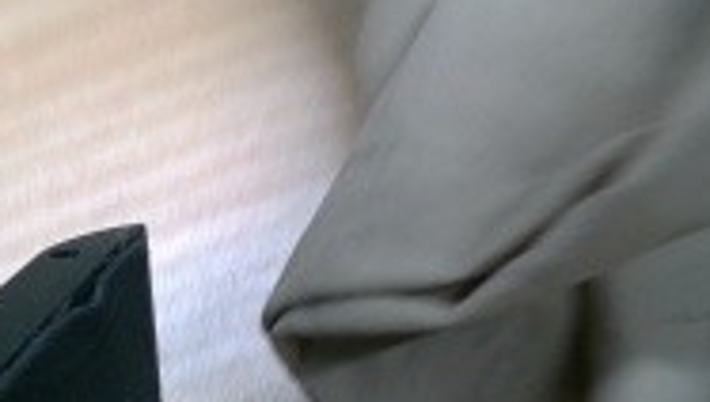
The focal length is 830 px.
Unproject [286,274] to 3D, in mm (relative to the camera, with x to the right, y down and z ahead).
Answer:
(-8, 9, 96)

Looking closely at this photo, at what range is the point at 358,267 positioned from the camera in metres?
0.10

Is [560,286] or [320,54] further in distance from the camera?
[320,54]

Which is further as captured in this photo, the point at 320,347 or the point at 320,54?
the point at 320,54

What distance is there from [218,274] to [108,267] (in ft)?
0.14

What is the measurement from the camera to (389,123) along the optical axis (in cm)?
10.3

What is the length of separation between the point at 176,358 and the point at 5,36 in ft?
0.23

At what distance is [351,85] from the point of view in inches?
5.73

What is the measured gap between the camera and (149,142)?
14.0 centimetres

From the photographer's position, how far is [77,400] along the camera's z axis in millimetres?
76

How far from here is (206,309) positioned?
126 mm

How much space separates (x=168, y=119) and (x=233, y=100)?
11 mm

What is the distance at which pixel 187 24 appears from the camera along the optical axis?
0.499ft

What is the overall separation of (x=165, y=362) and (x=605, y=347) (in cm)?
6.4

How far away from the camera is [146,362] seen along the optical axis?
0.09 m

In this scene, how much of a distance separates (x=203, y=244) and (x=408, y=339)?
0.157ft

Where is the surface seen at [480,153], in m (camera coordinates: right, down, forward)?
(0.015, -0.006, 0.099)

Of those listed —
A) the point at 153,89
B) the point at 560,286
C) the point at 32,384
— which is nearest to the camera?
the point at 32,384

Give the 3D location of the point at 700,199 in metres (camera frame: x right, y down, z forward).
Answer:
(0.037, 0.000, 0.087)

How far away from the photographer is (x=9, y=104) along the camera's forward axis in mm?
144

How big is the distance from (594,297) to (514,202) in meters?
0.01

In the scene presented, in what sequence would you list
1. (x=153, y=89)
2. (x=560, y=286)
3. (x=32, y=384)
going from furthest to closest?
1. (x=153, y=89)
2. (x=560, y=286)
3. (x=32, y=384)

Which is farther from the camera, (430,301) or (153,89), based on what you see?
(153,89)
